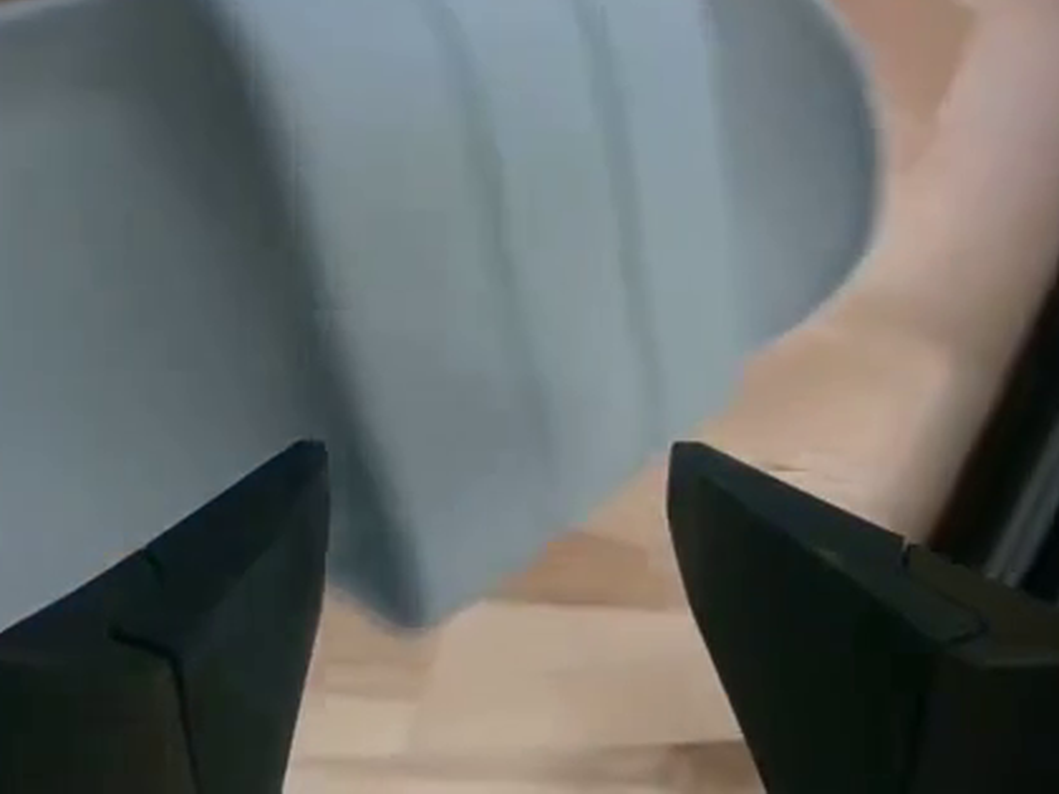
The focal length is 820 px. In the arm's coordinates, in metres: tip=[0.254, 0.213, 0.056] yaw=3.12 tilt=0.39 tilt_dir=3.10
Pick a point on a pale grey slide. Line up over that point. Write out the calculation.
Pale grey slide: at (394, 215)
Spot straight below the gripper: (418, 371)
Offset right in the image ≈ -0.004 m
Offset up in the image ≈ 0.028 m
Image right, in the arm's axes = (cos(yaw), sin(yaw)) = (cos(3.12), sin(3.12)) = (-1.000, 0.022)
Image up, in the arm's axes = (-sin(yaw), cos(yaw)) = (-0.022, -1.000)
Move = offset right × image right + offset up × image up = -0.004 × (-1.000, 0.022) + 0.028 × (-0.022, -1.000) = (0.003, -0.028) m
New position = tip + move = (0.254, 0.213) + (0.003, -0.028) = (0.257, 0.185) m
Length of the move = √(0.003² + (-0.028)²) = 0.028 m
Already lined up (within 0.02 m)? 0.028 ≥ 0.02, so no
